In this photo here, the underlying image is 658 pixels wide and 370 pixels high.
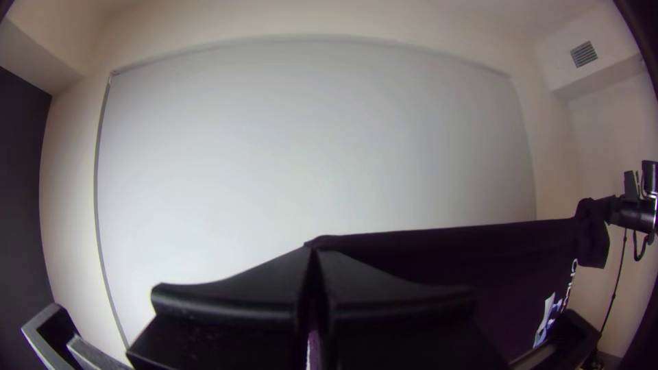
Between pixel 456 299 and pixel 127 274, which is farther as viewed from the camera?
pixel 127 274

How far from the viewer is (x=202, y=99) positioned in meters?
0.661

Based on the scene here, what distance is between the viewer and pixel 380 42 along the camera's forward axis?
0.716m

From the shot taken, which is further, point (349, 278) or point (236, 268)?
point (236, 268)

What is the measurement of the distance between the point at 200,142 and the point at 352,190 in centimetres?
47.8

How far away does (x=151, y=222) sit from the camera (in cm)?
63.1

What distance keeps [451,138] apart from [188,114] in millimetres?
880

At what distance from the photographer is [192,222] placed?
639 millimetres

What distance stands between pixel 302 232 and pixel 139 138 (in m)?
0.642

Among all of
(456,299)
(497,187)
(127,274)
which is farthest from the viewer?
(497,187)

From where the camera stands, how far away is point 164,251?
62.7cm

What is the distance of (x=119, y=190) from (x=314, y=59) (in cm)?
80.7

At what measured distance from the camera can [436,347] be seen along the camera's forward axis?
0.033 meters

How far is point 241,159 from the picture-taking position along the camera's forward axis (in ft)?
2.159

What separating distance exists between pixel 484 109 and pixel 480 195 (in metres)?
0.354

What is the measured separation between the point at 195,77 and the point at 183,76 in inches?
2.13

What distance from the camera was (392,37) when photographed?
2.342 feet

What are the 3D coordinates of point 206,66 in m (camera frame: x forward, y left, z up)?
(0.667, 0.359, 0.420)

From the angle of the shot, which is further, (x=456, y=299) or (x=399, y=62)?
(x=399, y=62)

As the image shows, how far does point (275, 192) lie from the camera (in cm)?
65.7

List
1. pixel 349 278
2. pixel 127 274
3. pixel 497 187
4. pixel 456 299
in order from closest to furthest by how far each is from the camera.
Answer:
pixel 456 299 < pixel 349 278 < pixel 127 274 < pixel 497 187

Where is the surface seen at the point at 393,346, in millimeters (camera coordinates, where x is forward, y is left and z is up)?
(36, -15, -30)

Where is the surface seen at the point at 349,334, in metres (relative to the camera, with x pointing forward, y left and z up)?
(0.039, -0.007, -0.028)
